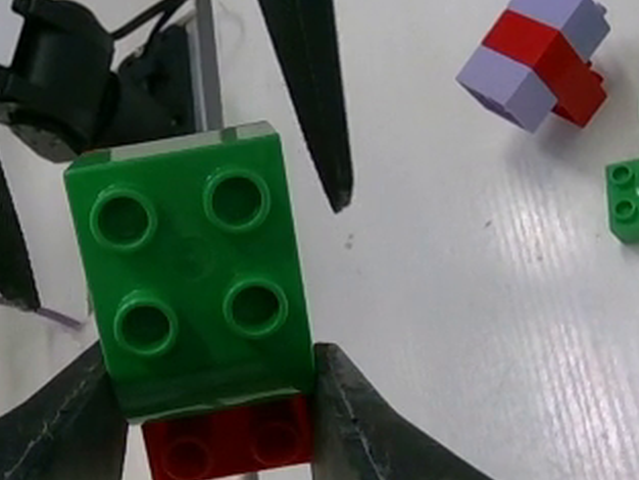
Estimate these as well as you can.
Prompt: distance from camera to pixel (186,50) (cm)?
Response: approx. 59.6cm

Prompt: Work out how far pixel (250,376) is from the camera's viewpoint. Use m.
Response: approx. 0.129m

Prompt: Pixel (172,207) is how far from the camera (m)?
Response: approx. 0.118m

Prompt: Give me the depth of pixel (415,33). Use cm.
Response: approx. 47.9cm

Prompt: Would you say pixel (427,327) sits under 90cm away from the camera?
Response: yes

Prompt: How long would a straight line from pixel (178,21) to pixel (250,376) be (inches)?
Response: approx. 21.1in

